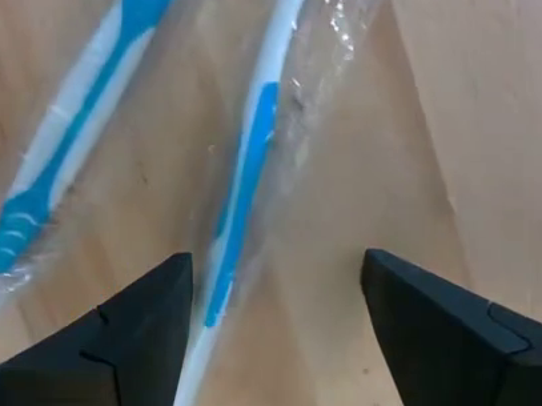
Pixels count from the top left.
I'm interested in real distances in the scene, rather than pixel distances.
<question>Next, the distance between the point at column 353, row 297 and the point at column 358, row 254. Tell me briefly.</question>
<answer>That's roughly 1.0 centimetres.</answer>
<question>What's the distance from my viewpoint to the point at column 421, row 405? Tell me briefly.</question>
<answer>About 8.3 centimetres from the camera.</answer>
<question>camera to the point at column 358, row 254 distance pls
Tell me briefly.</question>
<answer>Depth: 10.3 centimetres.</answer>
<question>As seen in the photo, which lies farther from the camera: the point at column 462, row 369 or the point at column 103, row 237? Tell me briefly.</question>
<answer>The more distant is the point at column 103, row 237.</answer>
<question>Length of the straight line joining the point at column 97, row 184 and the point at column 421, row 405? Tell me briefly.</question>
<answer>Close to 8.8 centimetres.</answer>
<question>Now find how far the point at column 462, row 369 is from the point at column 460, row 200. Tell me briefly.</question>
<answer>Approximately 4.2 centimetres.</answer>
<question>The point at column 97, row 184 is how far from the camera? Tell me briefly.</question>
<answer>That's 10.8 centimetres.</answer>
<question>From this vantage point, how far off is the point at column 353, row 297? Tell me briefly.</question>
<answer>I'd say 10.4 centimetres.</answer>
